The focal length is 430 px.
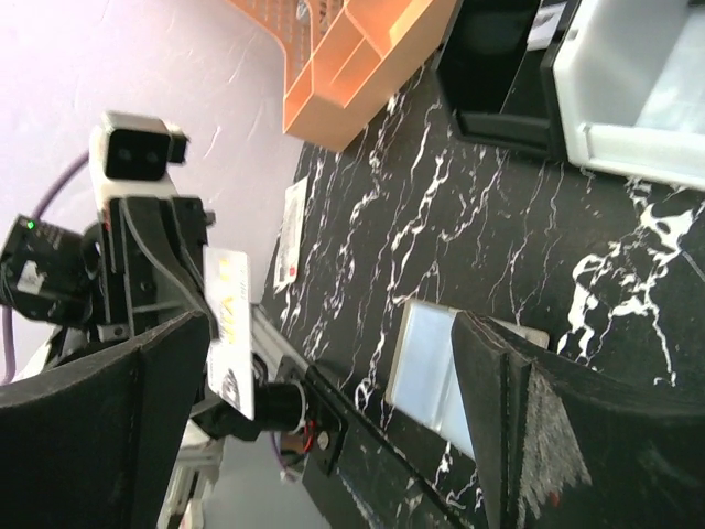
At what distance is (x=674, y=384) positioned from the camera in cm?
22.9

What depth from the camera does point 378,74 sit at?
1.656 ft

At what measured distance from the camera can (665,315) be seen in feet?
0.784

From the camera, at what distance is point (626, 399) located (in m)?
0.068

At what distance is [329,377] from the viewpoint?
53.1cm

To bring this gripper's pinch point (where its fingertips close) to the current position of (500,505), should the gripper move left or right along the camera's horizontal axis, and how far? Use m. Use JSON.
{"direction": "right", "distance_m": 0.044}

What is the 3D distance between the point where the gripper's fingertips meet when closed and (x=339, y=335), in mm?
386

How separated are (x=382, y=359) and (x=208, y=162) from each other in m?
0.464

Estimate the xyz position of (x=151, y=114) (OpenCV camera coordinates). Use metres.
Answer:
(-0.309, -0.236, 0.658)

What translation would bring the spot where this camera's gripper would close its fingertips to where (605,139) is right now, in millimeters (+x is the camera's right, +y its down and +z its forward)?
(150, -90, 93)

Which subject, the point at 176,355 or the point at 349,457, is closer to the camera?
the point at 176,355

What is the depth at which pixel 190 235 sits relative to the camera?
291mm

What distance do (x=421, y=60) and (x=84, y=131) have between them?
490 mm

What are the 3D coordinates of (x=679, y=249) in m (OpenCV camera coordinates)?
(0.182, -0.011, 0.240)

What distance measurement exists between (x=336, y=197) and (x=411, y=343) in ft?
0.920

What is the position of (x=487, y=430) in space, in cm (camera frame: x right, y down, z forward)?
(3.5, 4.2, 11.3)

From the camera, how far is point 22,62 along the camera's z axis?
575 millimetres

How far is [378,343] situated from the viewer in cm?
46.1

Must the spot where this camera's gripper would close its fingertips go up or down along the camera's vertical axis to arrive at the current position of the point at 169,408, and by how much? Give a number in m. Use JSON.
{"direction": "down", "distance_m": 0.020}

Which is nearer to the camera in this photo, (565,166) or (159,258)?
(159,258)

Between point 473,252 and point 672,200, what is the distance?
0.151m

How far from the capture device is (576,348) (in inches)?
10.95

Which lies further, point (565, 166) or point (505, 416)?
point (565, 166)

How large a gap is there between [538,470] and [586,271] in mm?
233

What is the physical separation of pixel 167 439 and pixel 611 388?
0.340 ft

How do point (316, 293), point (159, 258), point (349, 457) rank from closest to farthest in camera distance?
point (159, 258), point (349, 457), point (316, 293)

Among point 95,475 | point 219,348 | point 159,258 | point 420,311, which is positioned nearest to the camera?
point 95,475
